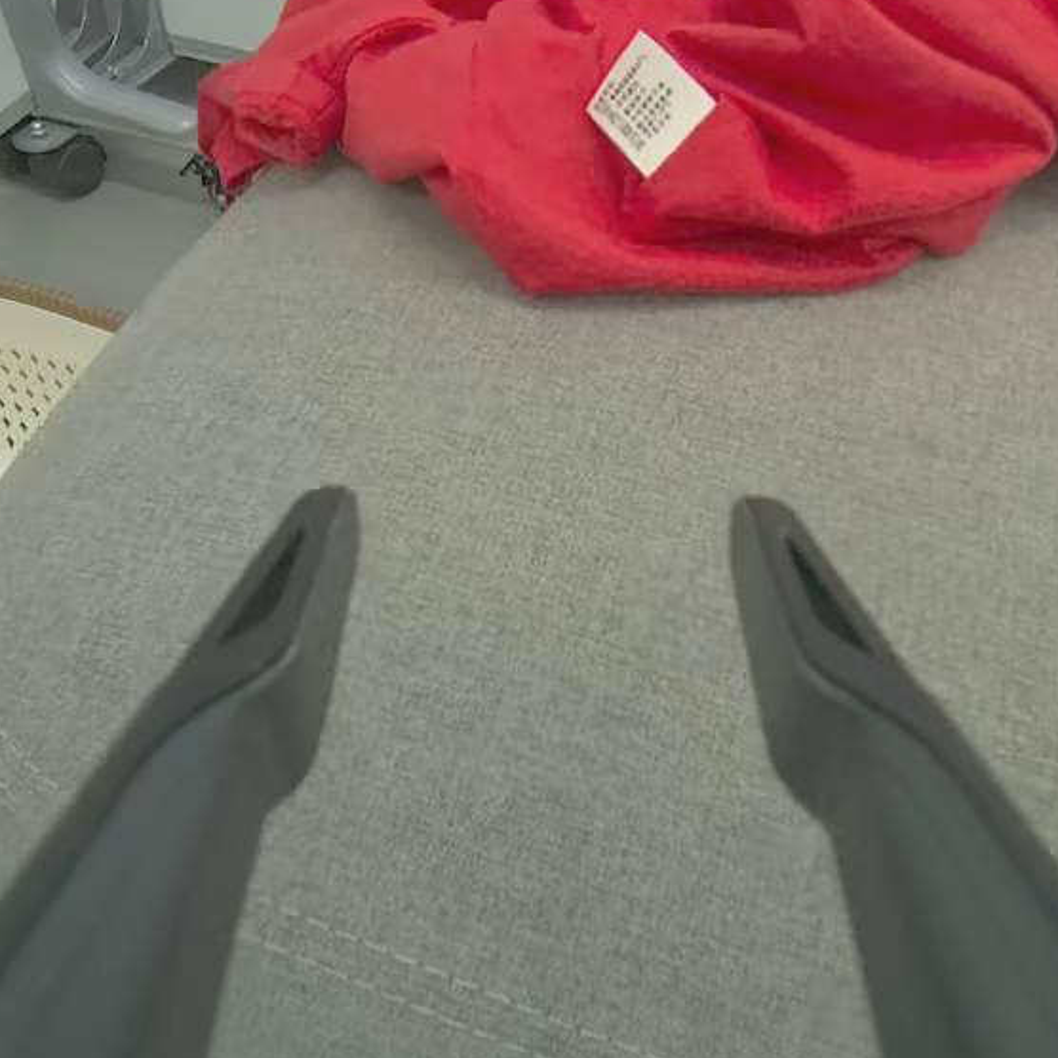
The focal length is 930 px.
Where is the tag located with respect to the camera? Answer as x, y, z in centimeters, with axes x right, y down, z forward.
(3.8, -9.7, 23.8)

